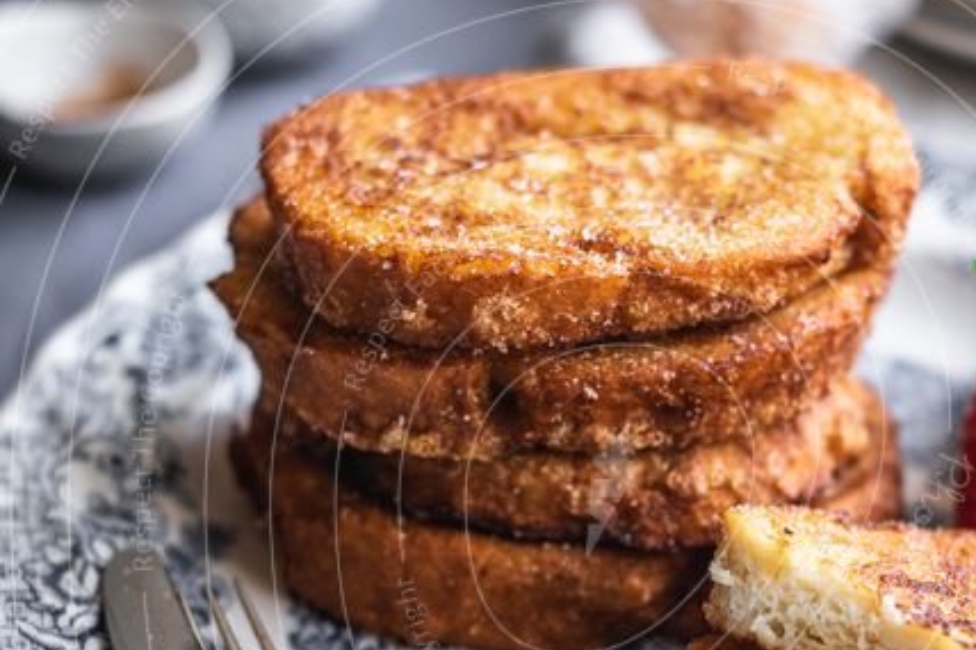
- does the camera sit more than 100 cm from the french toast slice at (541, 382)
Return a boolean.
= false
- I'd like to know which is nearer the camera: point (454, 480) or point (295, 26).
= point (454, 480)
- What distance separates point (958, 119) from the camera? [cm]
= 73.7
